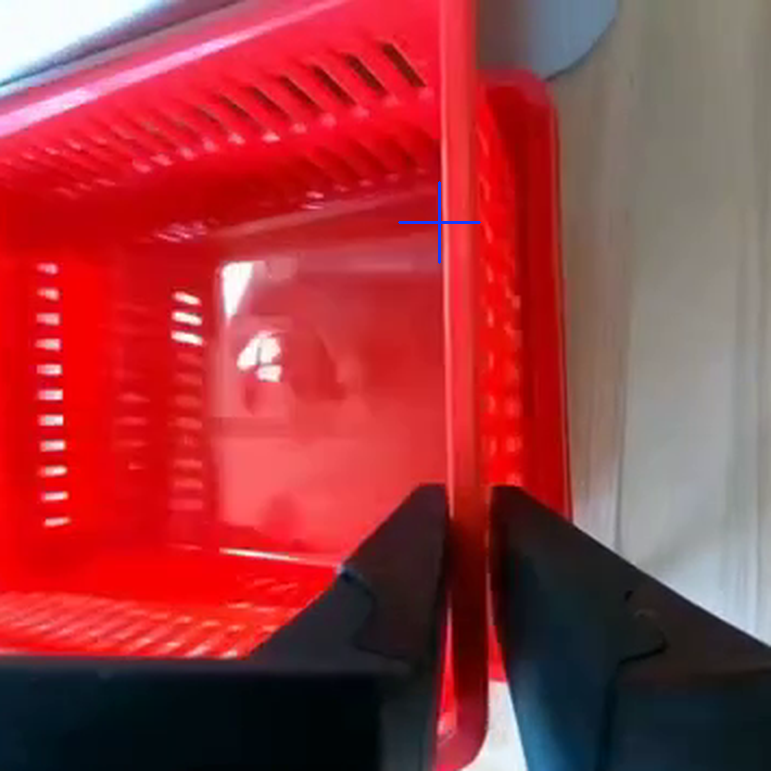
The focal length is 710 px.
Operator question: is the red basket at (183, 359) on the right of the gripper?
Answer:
No.
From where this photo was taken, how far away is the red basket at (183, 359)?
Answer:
Roughly 27.4 centimetres.
